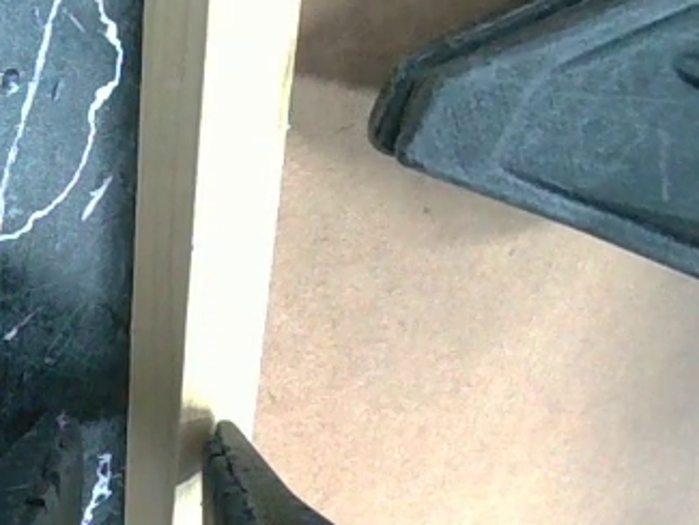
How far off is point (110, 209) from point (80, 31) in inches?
1.05

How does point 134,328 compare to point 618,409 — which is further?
point 618,409

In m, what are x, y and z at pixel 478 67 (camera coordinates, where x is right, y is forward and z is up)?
(0.015, 0.120, 0.023)

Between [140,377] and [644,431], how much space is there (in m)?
0.185

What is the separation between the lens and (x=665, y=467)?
31.3cm

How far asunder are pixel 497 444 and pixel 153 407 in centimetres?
10.9

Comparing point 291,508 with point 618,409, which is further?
point 618,409

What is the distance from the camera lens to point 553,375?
0.772ft

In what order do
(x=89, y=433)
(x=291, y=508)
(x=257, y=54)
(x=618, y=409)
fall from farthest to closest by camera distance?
(x=618, y=409)
(x=89, y=433)
(x=257, y=54)
(x=291, y=508)

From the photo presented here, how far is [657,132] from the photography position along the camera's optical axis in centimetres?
13.3

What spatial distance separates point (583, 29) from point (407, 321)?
0.077 metres

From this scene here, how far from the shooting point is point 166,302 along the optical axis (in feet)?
0.454

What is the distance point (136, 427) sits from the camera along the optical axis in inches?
5.94

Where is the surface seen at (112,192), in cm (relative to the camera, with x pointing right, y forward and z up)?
(-3.5, 13.4, 1.0)

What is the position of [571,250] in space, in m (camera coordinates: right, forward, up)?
(0.046, 0.214, 0.002)

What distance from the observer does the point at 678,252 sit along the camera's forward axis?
5.40 inches

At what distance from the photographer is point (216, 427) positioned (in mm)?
148

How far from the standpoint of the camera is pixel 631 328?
0.251 meters

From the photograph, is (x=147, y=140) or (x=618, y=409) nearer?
(x=147, y=140)

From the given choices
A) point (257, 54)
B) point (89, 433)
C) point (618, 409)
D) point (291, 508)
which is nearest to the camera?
point (291, 508)

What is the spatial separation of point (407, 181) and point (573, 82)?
1.83 inches

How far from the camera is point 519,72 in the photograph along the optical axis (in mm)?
121

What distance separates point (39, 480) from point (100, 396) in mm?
41
